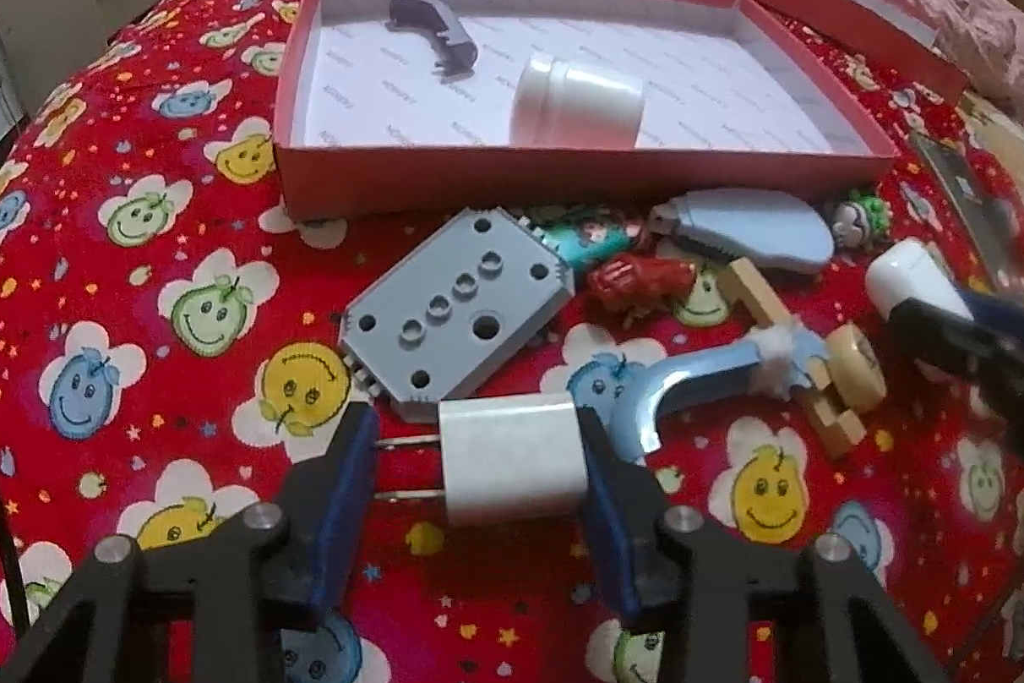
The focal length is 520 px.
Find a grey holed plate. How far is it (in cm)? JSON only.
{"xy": [458, 319], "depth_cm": 14.3}
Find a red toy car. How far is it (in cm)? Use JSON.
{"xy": [636, 278], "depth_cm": 15.1}
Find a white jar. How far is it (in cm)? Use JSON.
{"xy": [577, 100], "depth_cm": 16.2}
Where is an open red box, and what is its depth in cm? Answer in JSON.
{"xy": [573, 177], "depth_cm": 16.7}
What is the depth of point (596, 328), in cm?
15.6
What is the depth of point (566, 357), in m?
0.150
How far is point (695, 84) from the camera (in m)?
0.246
